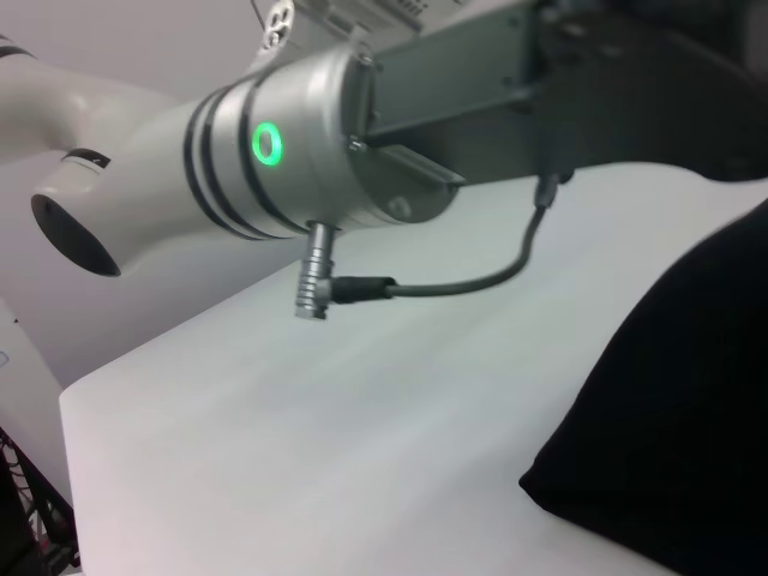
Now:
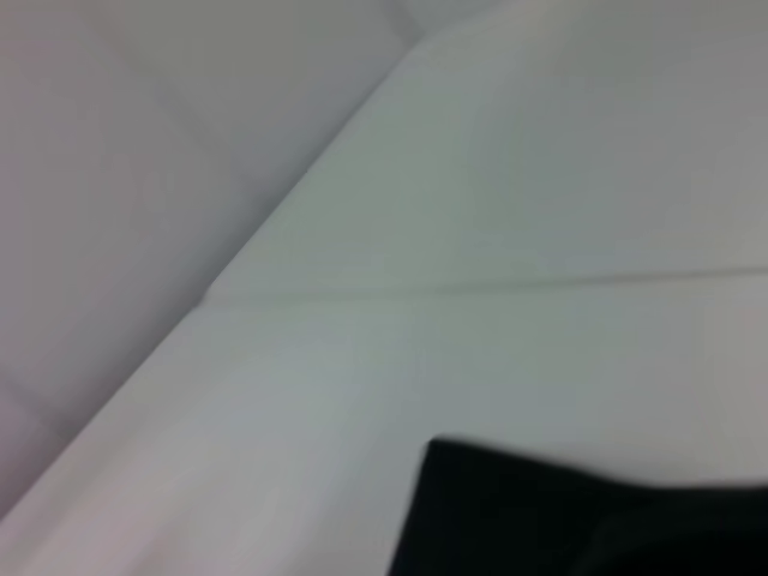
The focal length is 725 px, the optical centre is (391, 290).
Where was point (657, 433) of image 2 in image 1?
out of view
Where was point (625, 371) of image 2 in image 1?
out of view
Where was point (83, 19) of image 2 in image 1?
out of view
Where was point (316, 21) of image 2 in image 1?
out of view
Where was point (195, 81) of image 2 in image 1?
out of view
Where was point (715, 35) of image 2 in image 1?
out of view
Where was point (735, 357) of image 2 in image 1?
out of view
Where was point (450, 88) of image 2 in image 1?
out of view
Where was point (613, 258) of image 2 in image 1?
out of view
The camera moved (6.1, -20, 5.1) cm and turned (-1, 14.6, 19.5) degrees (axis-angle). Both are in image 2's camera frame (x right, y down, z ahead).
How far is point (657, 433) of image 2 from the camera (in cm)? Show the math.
Match in image 1: out of view, so can't triangulate
Estimated depth ≈ 36.1 cm
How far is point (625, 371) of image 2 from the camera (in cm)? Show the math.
Match in image 1: out of view, so can't triangulate
Estimated depth ≈ 40.3 cm
